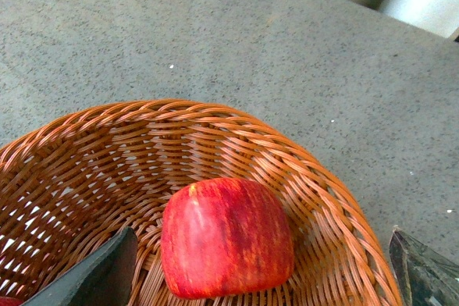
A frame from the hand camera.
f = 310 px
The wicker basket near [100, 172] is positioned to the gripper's left.
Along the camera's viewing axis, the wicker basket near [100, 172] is 19.5cm out.
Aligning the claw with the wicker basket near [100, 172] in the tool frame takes 9.2cm to the left and 2.8cm down.
